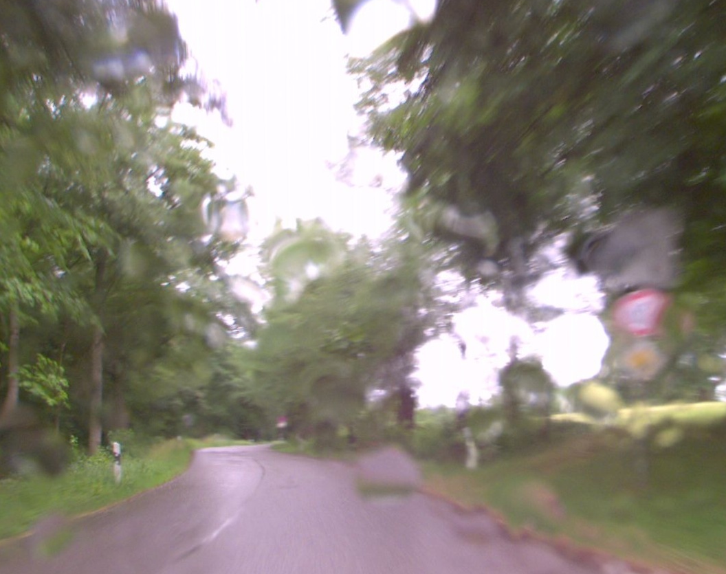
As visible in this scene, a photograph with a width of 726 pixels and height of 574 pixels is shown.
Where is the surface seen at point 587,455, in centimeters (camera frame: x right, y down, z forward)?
(384, 281, 1082)

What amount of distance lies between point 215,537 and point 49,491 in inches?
200

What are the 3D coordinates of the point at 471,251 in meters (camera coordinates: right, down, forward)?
(1.81, -0.53, 11.07)

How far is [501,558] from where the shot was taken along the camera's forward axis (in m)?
6.31

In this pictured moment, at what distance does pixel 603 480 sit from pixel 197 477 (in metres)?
11.7

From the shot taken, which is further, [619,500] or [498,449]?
[498,449]

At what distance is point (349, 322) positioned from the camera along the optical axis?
888 inches

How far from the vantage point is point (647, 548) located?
619 cm

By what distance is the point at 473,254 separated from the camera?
1054 centimetres

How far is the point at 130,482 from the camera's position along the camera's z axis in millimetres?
14133

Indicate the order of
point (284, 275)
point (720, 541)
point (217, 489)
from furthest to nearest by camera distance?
point (284, 275)
point (217, 489)
point (720, 541)

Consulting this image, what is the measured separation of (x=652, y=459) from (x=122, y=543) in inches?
274

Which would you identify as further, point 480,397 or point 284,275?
point 284,275

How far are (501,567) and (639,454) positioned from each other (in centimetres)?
411

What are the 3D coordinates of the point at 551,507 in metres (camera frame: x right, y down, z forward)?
(2.50, 2.87, 8.33)

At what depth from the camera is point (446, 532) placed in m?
7.79

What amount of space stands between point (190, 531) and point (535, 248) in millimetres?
6327

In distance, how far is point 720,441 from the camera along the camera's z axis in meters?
7.99

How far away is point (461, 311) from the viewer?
23658 millimetres

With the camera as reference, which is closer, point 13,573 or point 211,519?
point 13,573

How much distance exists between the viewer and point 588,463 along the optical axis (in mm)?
9970

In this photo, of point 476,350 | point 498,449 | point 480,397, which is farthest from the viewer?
point 476,350

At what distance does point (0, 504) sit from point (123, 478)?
3.16 meters
